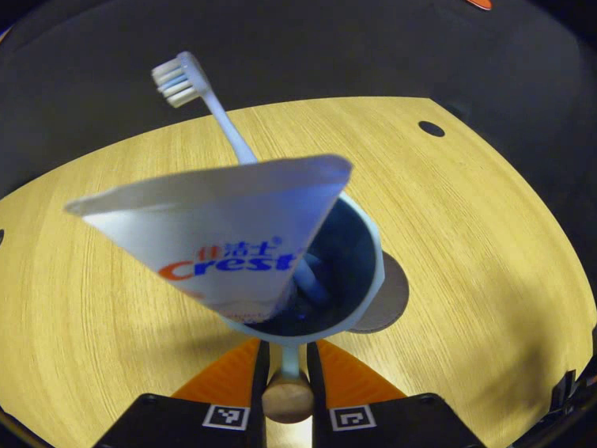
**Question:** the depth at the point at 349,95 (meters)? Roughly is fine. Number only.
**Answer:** 0.48

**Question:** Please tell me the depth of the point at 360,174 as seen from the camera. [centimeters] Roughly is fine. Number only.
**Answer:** 33

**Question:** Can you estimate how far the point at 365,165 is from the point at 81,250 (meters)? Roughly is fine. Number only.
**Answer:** 0.42

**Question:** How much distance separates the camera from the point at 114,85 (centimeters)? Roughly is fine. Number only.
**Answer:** 27

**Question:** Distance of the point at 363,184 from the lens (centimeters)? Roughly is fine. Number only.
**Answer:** 32

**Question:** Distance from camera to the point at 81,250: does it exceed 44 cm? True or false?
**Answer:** False.

